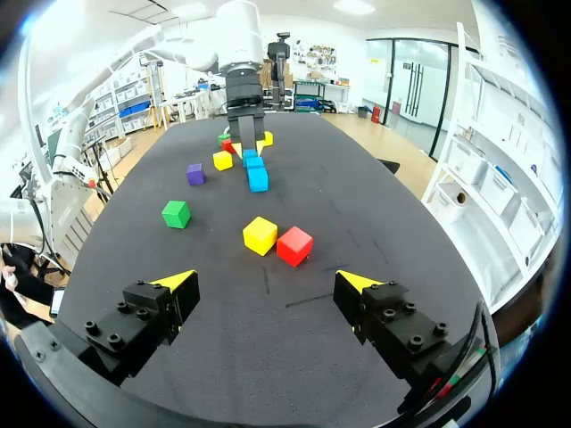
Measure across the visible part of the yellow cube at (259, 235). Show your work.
Physical span ≈ 4.4 cm
Edge pixels: (250, 250), (269, 220)
Apparent span = sqrt((269 - 250)^2 + (250 - 220)^2) = 36 px
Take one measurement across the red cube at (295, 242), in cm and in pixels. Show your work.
Physical span ≈ 4.1 cm
Edge pixels: (283, 260), (304, 232)
Apparent span = sqrt((304 - 283)^2 + (260 - 232)^2) = 35 px
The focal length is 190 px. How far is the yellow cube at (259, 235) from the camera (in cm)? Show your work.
Depth = focal length * physical span / apparent span = 190 * 4.4 / 36 = 23.2 cm
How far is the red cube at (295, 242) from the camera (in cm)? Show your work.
Depth = focal length * physical span / apparent span = 190 * 4.1 / 35 = 22.3 cm
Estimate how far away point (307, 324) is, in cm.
16.3
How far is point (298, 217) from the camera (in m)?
0.282
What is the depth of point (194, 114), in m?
3.306
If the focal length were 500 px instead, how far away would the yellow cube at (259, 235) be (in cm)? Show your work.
Depth = focal length * physical span / apparent span = 500 * 4.4 / 36 = 61.1 cm
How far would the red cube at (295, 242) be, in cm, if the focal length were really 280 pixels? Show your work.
Depth = focal length * physical span / apparent span = 280 * 4.1 / 35 = 32.8 cm
